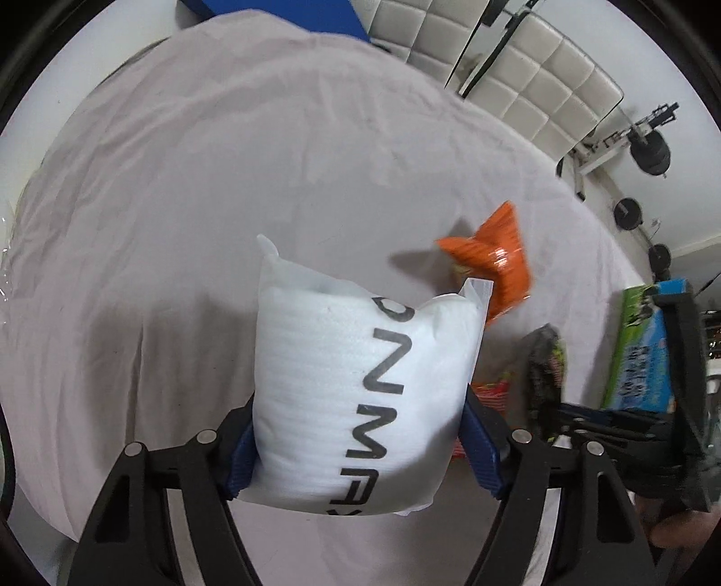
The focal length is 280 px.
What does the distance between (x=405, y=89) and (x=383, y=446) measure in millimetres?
315

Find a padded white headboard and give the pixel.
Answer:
(518, 67)

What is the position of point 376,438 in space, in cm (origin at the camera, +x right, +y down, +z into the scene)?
(0.5, 4.2, 8.1)

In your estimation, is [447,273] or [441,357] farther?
[447,273]

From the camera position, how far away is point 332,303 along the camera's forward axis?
0.254ft

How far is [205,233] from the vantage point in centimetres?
17.0

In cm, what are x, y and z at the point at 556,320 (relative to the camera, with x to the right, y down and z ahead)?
(19.4, 1.5, 22.7)

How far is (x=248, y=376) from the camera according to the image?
0.547 ft

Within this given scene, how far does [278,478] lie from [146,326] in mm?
151

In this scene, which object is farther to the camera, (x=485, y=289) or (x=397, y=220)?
(x=397, y=220)

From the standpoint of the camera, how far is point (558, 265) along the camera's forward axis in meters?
0.236

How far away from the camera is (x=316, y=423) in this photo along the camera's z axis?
0.078m

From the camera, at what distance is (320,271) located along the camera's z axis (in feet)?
0.609

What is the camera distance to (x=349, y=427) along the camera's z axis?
0.079 m

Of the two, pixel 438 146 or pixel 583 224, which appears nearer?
pixel 438 146

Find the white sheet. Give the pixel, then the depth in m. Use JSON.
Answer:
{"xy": [225, 180], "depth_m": 0.177}

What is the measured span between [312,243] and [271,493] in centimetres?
15.5

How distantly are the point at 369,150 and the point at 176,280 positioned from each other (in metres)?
0.182

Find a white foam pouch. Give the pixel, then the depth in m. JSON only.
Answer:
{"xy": [360, 382], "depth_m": 0.079}

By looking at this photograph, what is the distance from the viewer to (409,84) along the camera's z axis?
23.0 cm
